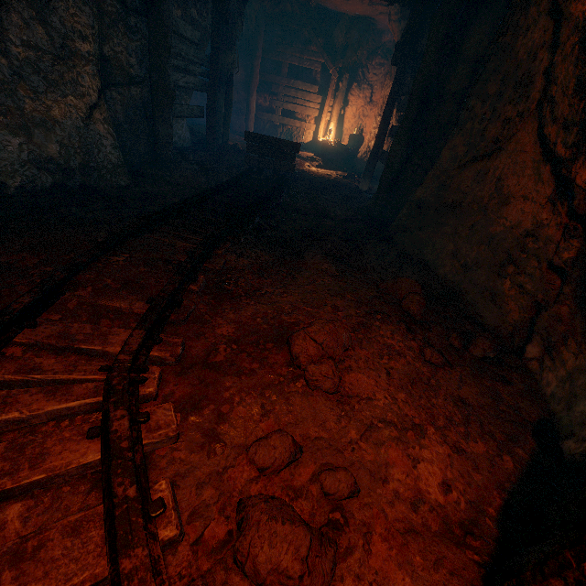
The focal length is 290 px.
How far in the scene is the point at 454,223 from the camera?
3.42 m

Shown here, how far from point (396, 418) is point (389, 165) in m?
4.53

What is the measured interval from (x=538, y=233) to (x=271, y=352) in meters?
2.47

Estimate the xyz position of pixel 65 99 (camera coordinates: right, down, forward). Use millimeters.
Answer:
(-2744, -2335, 3533)

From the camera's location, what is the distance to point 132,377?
1.56 m

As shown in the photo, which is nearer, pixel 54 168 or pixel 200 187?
pixel 54 168

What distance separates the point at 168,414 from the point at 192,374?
1.06 feet

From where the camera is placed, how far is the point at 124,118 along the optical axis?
16.1 ft

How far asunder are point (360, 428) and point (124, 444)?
46.2 inches

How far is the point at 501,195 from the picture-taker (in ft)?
9.73

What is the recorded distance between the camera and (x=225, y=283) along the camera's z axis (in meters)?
2.66

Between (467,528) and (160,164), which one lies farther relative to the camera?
(160,164)

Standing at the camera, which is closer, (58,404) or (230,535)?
(230,535)

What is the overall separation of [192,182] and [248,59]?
9651 mm

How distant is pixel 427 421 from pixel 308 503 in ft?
2.92

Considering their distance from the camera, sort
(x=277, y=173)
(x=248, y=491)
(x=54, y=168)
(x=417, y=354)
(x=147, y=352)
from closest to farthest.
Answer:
1. (x=248, y=491)
2. (x=147, y=352)
3. (x=417, y=354)
4. (x=54, y=168)
5. (x=277, y=173)

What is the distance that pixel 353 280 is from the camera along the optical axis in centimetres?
312

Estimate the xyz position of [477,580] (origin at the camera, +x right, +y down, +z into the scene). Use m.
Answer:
(0.76, 1.19, 1.21)

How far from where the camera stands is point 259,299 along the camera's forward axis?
254 cm

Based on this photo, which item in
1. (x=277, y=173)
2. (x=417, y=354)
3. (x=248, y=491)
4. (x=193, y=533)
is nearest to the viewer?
(x=193, y=533)

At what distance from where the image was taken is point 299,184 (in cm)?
666

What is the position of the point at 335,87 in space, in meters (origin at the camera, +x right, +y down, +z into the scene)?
(1.70, -8.22, 11.72)

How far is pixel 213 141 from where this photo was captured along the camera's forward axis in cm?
761
